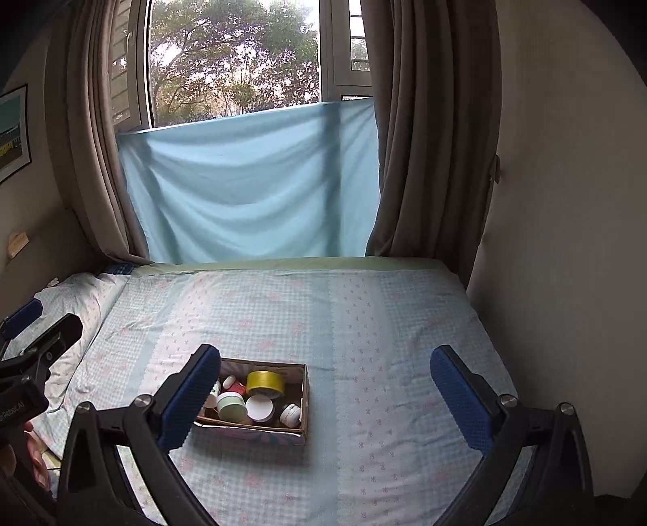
**Question:** What's farther from the viewpoint: the point at (x=191, y=387) or the point at (x=271, y=192)?
**Answer:** point at (x=271, y=192)

**Question:** Give the depth of the point at (x=305, y=316) relative to the camera. Report lengths in cm. Number only.
**Answer:** 78.3

**Question:** How far does the point at (x=267, y=272) lie from the point of view of this shot? Report lengths in cm. Number only.
**Answer:** 94.9

**Question:** depth from camera for the point at (x=403, y=299)
Report lengths in cm. Number only.
**Answer:** 81.9

